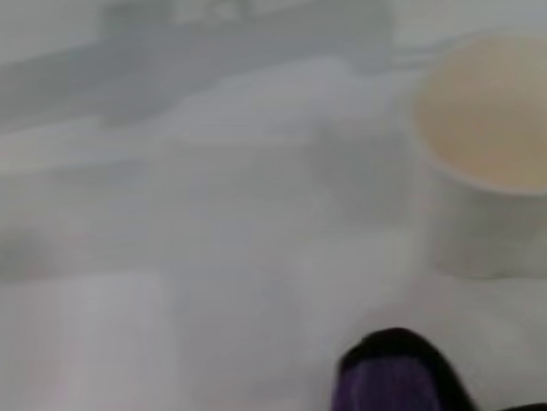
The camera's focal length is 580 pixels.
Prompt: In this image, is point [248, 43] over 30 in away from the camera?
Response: no

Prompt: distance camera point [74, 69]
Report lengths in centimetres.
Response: 36.2 cm

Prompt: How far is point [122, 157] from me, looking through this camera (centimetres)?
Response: 32.1 cm

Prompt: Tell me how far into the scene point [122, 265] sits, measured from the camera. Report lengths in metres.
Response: 0.284 m

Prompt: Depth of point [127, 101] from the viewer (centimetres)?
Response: 34.2 cm

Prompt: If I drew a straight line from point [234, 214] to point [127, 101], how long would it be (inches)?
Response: 4.2 in

